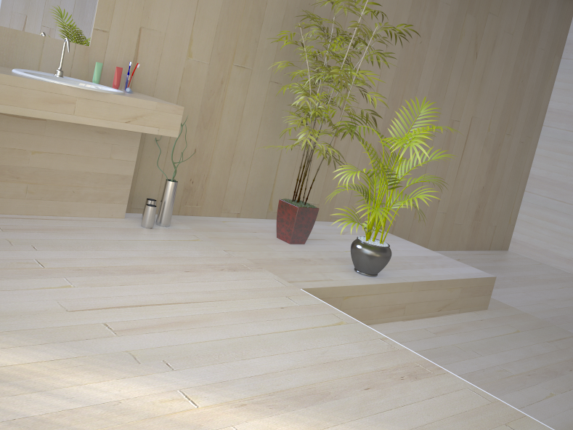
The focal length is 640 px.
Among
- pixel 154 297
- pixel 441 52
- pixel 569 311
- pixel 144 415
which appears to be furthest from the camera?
pixel 441 52

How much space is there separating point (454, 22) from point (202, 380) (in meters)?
4.70

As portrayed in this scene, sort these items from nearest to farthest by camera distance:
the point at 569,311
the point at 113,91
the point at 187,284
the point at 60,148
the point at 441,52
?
the point at 187,284
the point at 113,91
the point at 60,148
the point at 569,311
the point at 441,52

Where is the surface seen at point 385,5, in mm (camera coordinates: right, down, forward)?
(817, -1718, 5173)

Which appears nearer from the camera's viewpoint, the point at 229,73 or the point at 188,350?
the point at 188,350

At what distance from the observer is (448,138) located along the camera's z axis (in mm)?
6287

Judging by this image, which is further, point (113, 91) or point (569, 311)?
point (569, 311)

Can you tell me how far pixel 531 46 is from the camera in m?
6.82

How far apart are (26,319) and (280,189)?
9.40 feet

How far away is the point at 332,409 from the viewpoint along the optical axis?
86.0 inches

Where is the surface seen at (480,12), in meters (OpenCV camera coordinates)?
(1.87, -1.95, 6.05)

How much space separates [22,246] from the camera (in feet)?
10.1

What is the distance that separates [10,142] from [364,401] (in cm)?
232

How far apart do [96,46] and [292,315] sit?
6.44ft

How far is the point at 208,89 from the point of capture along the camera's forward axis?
4.30m

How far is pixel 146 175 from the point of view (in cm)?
418

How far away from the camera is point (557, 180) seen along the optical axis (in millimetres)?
7341

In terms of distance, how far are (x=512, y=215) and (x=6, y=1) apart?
6.05 meters

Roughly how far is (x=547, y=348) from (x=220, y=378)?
2851 mm

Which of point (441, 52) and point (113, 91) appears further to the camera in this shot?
point (441, 52)

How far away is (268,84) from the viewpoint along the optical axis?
4.62 m

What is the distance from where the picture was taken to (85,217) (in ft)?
12.6

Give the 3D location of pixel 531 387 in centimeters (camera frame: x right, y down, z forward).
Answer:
(134, 93, 354)
